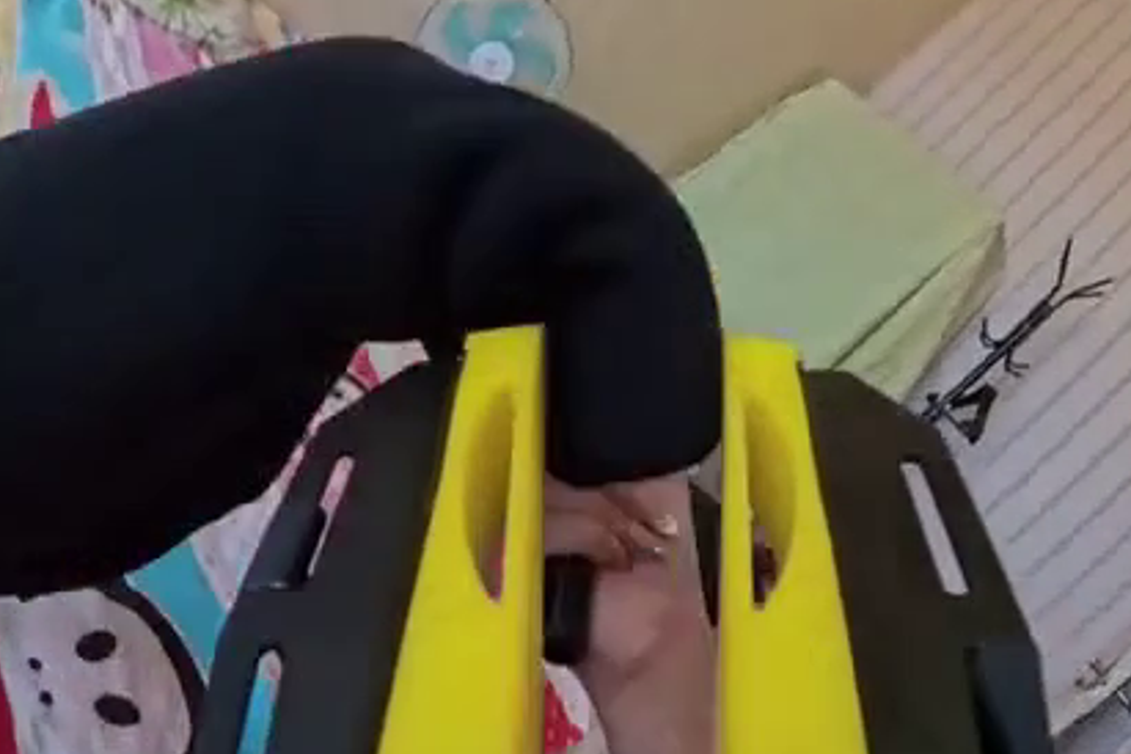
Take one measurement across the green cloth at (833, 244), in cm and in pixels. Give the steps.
True size ≈ 113.4 cm
Endpoints: (716, 152), (951, 338)
Size in pixels = √((951 - 716)² + (338 - 152)²) = 300 px
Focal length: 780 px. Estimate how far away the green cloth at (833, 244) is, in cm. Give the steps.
Distance = focal length × true size / size in pixels = 780 × 113.4 / 300 = 294.8 cm
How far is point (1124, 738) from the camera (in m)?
1.82
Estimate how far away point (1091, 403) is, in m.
2.54
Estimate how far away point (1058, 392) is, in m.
2.61
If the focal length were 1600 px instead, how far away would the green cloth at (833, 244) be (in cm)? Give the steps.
Distance = focal length × true size / size in pixels = 1600 × 113.4 / 300 = 604.8 cm
